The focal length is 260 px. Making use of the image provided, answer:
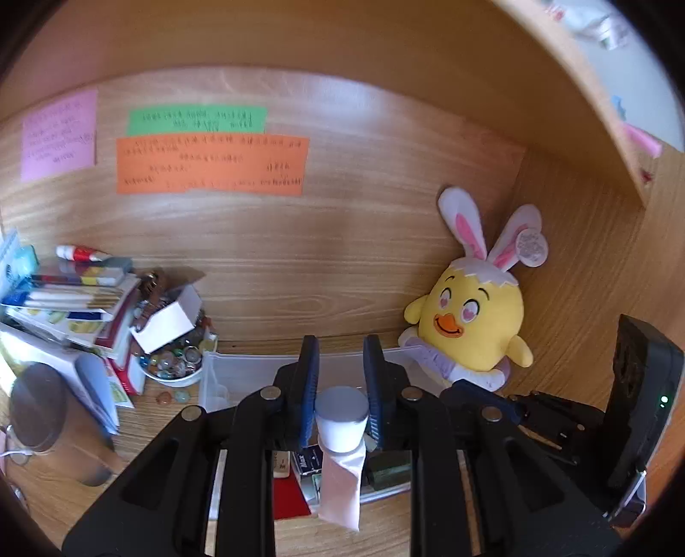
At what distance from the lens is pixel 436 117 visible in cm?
25.0

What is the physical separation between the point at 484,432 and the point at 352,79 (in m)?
0.276

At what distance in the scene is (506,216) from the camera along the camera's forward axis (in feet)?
1.169

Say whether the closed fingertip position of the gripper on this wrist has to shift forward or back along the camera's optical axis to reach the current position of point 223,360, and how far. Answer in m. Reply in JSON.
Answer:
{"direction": "forward", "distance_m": 0.107}

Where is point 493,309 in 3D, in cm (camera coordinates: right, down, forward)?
(18.2, 3.9, 27.9)

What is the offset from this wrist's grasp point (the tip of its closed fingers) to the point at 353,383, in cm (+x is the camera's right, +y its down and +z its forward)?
(1.4, 10.1, 18.7)

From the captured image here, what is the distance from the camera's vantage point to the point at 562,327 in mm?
259

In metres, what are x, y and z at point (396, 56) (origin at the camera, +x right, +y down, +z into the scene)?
(0.037, -0.151, 0.130)

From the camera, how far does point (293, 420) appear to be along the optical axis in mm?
69

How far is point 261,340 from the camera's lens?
0.360m

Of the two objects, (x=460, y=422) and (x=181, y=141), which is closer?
(x=460, y=422)

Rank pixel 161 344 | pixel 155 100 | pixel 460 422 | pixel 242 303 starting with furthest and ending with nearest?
pixel 242 303 → pixel 161 344 → pixel 155 100 → pixel 460 422

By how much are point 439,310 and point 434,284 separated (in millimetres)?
83

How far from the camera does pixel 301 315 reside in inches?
14.15

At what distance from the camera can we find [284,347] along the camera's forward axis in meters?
0.372

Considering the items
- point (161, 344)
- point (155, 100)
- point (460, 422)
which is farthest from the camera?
point (161, 344)

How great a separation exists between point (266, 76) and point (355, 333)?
37.0cm

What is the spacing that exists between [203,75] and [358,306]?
0.352m

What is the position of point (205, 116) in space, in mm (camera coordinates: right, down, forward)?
(-128, -149, 187)

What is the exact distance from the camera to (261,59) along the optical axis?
0.486 feet

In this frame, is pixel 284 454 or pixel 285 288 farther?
pixel 285 288

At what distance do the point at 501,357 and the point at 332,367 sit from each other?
0.219m

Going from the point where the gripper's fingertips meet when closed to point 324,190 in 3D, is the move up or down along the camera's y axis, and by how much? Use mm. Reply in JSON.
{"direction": "up", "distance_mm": 128}

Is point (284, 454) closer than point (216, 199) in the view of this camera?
Yes

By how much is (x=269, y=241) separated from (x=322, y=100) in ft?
0.536

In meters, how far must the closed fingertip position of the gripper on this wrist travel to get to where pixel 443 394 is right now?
0.088

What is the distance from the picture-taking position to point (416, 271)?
38.2 cm
